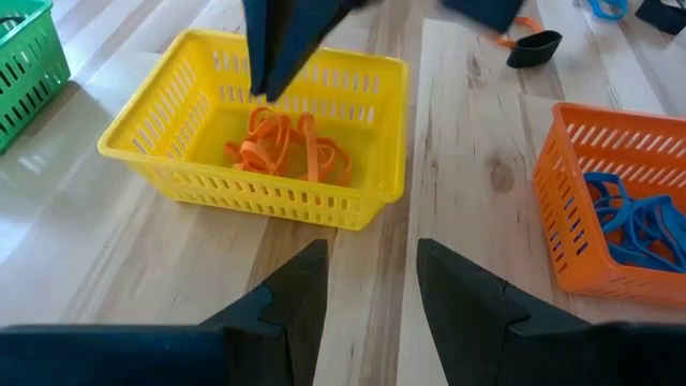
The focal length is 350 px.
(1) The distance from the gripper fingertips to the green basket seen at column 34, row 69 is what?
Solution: ~28.0 cm
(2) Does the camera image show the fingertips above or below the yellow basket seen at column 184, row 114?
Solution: Below
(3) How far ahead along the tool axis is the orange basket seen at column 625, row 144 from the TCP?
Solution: ~12.8 cm
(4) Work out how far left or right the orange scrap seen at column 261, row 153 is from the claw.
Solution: Left by 6.0 cm
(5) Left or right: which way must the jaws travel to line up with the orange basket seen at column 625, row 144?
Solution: Right
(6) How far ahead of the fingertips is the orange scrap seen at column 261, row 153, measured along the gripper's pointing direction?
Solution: ~10.5 cm
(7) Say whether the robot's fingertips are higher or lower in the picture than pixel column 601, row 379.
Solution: Higher
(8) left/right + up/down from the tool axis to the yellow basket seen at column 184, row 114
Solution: Left by 11.7 cm, up by 2.8 cm
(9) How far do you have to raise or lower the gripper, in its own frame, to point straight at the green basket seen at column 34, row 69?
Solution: Up by 5.7 cm
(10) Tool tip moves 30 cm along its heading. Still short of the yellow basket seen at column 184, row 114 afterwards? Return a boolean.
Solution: False
